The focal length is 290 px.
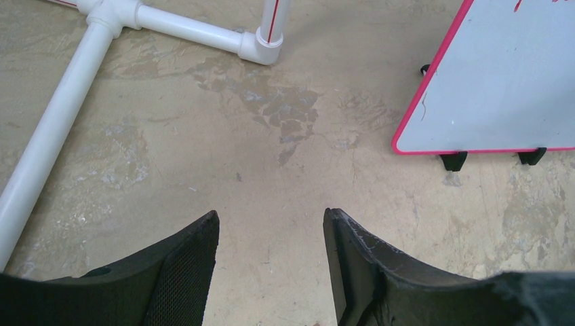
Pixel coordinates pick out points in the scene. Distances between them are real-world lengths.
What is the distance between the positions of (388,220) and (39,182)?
0.384 metres

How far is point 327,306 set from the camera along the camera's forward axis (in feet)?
1.073

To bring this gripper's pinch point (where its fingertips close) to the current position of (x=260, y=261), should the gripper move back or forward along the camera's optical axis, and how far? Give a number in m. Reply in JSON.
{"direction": "forward", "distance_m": 0.175}

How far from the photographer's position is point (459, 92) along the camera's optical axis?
319 mm

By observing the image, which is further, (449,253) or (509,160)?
(509,160)

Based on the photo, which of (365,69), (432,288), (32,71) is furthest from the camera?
(365,69)

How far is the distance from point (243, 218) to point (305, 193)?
0.081 m

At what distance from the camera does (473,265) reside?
38.6 cm

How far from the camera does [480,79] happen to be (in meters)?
0.310

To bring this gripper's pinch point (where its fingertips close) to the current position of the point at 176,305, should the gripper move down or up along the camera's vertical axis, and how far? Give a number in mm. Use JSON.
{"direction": "down", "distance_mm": 20}

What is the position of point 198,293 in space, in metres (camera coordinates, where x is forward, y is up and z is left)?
(0.114, -0.050, 0.037)

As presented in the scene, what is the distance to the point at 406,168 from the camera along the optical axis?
40.2 cm

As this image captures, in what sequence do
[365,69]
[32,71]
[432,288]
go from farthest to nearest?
1. [365,69]
2. [32,71]
3. [432,288]

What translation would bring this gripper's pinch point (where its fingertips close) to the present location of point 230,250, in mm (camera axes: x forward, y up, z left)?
(171, -69, 59)

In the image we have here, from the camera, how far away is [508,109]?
0.352 meters

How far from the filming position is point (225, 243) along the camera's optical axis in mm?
320

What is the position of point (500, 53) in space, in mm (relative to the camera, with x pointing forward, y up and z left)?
(290, 113, -210)

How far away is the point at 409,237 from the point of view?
1.230ft

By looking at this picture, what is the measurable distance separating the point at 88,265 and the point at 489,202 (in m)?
0.509

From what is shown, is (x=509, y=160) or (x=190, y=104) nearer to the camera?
(x=190, y=104)

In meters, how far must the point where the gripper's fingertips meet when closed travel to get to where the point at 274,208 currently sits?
0.198

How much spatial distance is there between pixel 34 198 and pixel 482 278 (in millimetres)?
525

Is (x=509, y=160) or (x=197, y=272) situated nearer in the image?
(x=197, y=272)

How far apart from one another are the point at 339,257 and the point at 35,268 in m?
0.306

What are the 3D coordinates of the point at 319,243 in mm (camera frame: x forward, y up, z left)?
(345, -92, -33)

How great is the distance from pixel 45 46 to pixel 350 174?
1.286ft

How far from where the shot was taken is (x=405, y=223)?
0.379m
